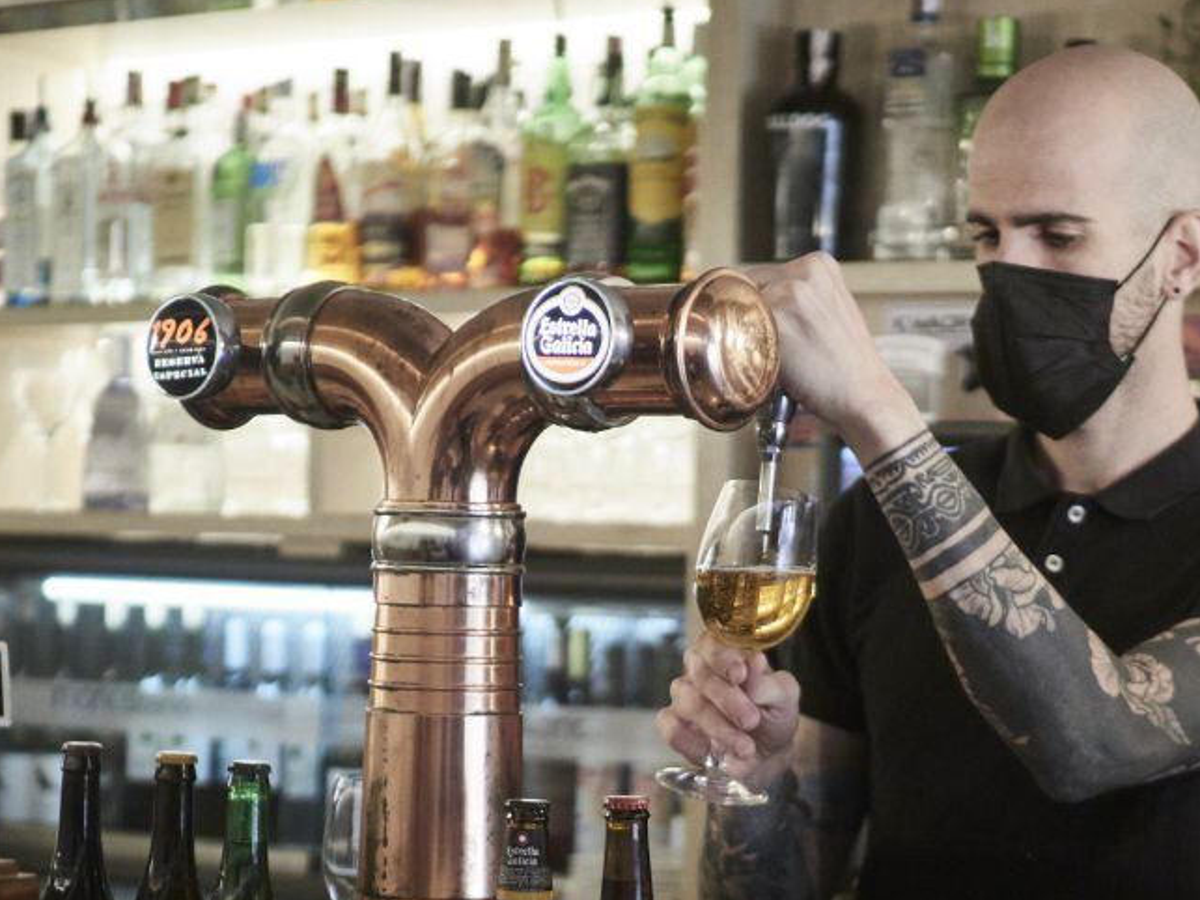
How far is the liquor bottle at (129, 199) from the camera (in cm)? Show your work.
Edges: (128, 72), (128, 300)
Real span: about 38.8 cm
Span in the image = 300 - 72 = 228 px
Focal length: about 2310 px
Distance = focal length * real span / span in the image = 2310 * 38.8 / 228 = 393.1 cm
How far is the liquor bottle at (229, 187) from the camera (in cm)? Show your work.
Edges: (244, 101), (233, 277)
Real span: about 29.1 cm
Span in the image = sqrt((244 - 233)^2 + (277 - 101)^2) = 176 px
Distance = focal length * real span / span in the image = 2310 * 29.1 / 176 = 381.9 cm
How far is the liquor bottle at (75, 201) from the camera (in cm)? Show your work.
Edges: (89, 99), (84, 302)
Real span: about 34.9 cm
Span in the image = sqrt((89 - 84)^2 + (302 - 99)^2) = 203 px
Distance = focal length * real span / span in the image = 2310 * 34.9 / 203 = 397.1 cm
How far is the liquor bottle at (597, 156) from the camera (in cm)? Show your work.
Edges: (611, 36), (599, 275)
Real span: about 35.7 cm
Span in the image = sqrt((611 - 599)^2 + (275 - 36)^2) = 239 px
Distance = focal length * real span / span in the image = 2310 * 35.7 / 239 = 345.1 cm
